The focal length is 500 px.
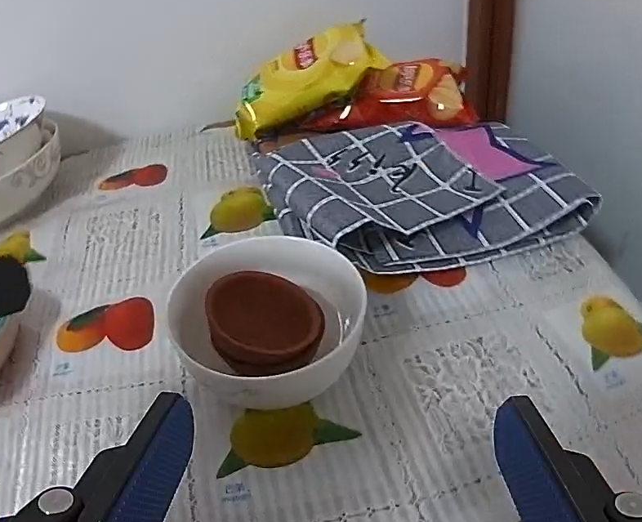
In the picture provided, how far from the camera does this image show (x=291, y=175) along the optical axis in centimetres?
42.0

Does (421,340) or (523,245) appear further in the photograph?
(523,245)

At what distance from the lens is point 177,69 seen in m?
0.616

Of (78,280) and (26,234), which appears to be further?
(26,234)

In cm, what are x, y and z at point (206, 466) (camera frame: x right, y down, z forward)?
(-6.9, 12.1, 27.4)

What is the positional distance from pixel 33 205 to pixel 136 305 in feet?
0.879

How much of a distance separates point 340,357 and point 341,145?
25.8 cm

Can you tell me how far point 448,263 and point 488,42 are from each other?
1.463 feet

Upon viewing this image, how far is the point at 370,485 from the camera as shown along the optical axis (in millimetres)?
261

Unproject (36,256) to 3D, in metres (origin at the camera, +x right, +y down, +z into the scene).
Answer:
(-0.280, -0.005, 0.439)

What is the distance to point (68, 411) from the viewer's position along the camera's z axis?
307 millimetres

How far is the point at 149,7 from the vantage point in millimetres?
558

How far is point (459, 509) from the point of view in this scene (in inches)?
9.58

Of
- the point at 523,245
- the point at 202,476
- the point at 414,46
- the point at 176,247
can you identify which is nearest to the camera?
the point at 202,476

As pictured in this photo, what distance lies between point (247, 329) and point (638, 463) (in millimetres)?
250

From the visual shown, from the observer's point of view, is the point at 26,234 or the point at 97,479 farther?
the point at 26,234

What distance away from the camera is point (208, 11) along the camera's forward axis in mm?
582

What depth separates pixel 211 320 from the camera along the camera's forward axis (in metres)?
0.284

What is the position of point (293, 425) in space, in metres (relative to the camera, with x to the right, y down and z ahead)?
(-0.017, 0.100, 0.296)

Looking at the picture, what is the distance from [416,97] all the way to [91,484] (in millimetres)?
514

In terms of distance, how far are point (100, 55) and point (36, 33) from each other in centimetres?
9.6

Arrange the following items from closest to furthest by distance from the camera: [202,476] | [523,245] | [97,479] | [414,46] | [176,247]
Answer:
[97,479], [202,476], [523,245], [176,247], [414,46]

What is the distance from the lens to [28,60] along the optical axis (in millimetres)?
545
